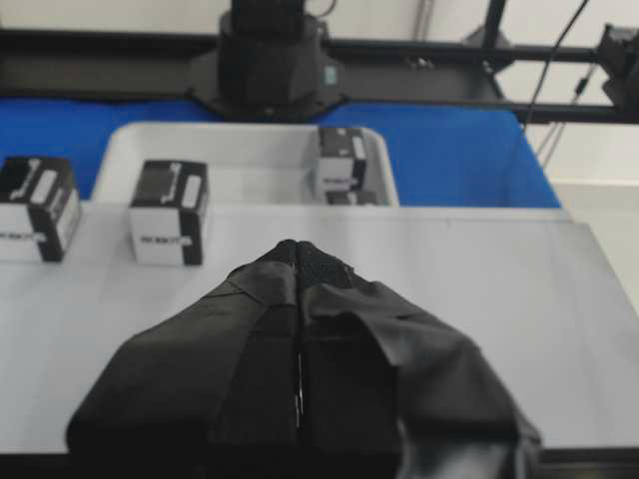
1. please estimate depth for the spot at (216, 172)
0.704 m
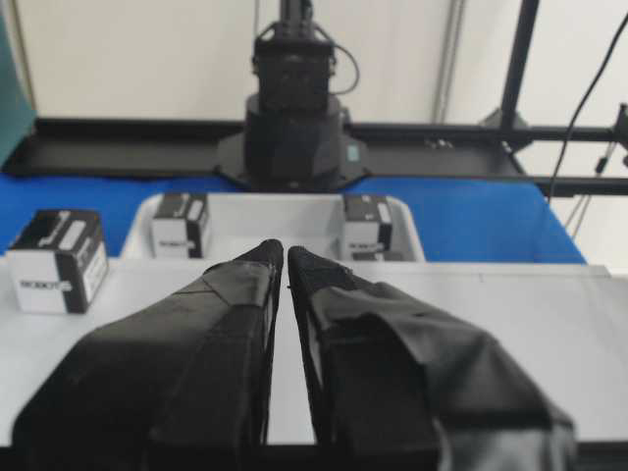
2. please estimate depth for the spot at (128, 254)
0.537 m
